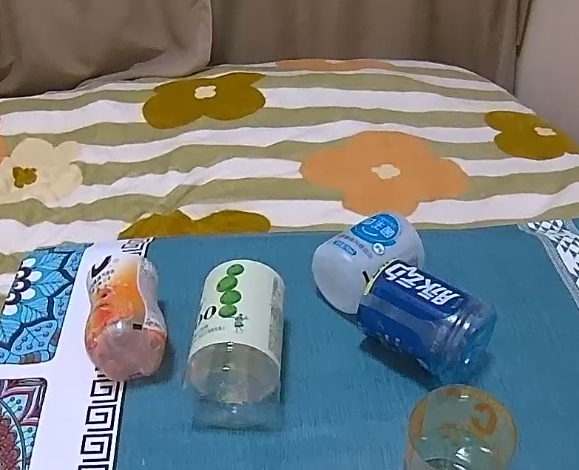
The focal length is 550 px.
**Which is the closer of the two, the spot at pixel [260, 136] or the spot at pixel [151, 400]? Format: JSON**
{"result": "spot at pixel [151, 400]"}

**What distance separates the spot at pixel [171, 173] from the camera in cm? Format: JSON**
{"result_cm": 99.2}

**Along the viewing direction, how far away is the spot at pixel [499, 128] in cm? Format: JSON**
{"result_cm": 112.1}

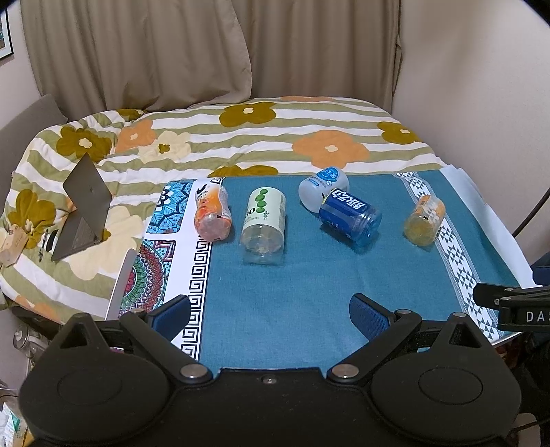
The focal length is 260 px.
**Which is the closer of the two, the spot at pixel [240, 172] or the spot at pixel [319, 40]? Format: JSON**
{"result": "spot at pixel [240, 172]"}

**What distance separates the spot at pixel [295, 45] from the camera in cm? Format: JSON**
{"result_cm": 112.3}

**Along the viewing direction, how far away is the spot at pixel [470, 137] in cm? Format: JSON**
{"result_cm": 75.0}

